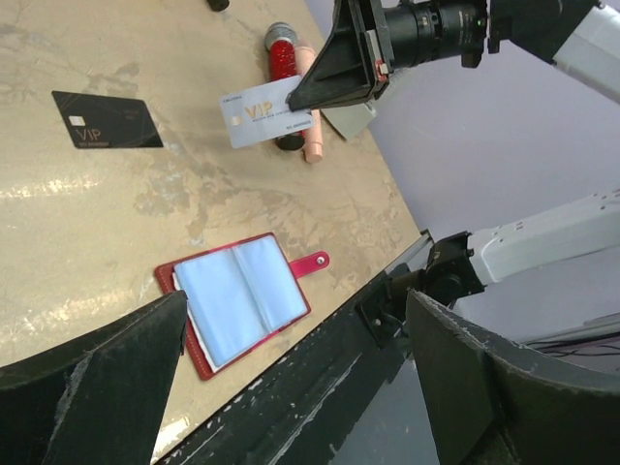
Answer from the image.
Which direction, left or right, aligns the end effector with the card at (x=257, y=113)?

Left

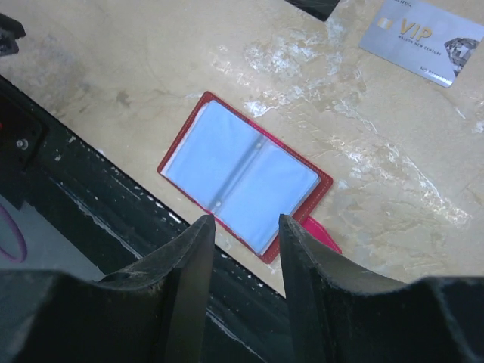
Which direction, left or right, aligns the end effector with the silver-grey VIP credit card at (x=417, y=35)?

Right

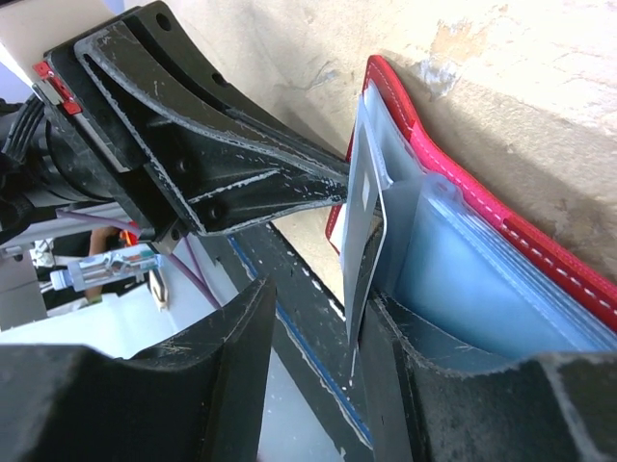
Which direction, left or right, aligns the end effector with the red cover at (x=590, y=289)?

Right

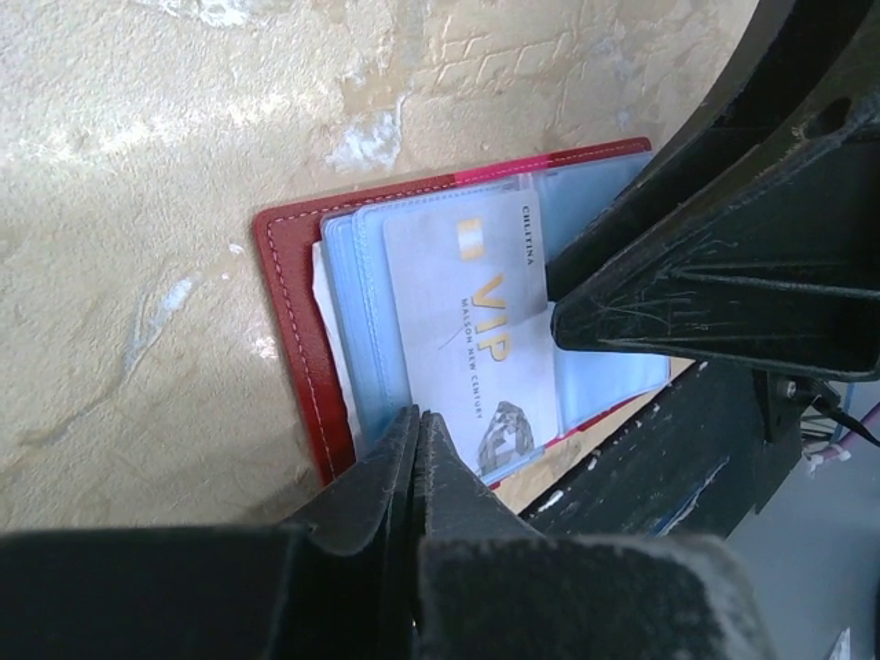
Which direction, left or right, aligns the end effector with the red cover at (x=285, y=230)?

Left

